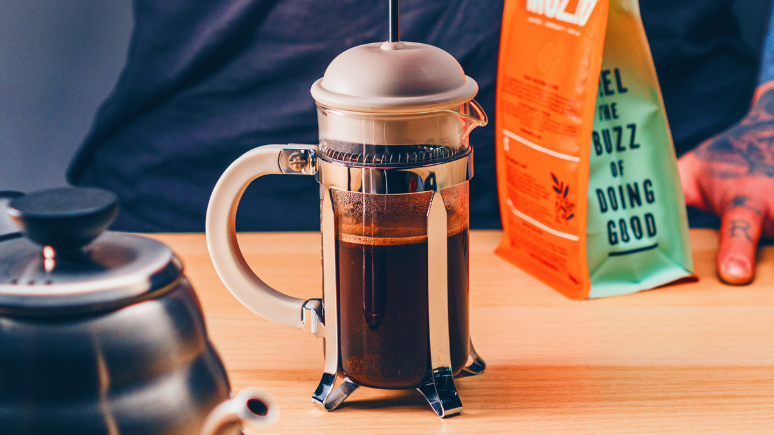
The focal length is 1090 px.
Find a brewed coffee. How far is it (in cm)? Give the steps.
Location: (395, 307)
Endpoints: (384, 388), (406, 238)
Size in pixels = √((406 − 384)² + (388 − 238)²) = 152 px
Physical size ≈ 7.0 cm
Distance from the camera = focal length × physical size ÷ size in pixels = 1090 × 7.0 ÷ 152 = 50.2 cm
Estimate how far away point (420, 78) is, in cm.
47.1
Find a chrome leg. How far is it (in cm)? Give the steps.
Location: (438, 316)
Endpoints: (435, 192), (441, 416)
Size in pixels = √((441 − 435)² + (416 − 192)²) = 224 px
Physical size ≈ 10.4 cm
Distance from the camera = focal length × physical size ÷ size in pixels = 1090 × 10.4 ÷ 224 = 50.6 cm
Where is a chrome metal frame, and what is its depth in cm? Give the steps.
Location: (436, 267)
Endpoints: (367, 167), (438, 415)
Size in pixels = √((438 − 367)² + (415 − 167)²) = 258 px
Physical size ≈ 12.0 cm
Distance from the camera = focal length × physical size ÷ size in pixels = 1090 × 12.0 ÷ 258 = 50.7 cm
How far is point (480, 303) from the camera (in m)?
0.62
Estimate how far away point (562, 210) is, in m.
0.63
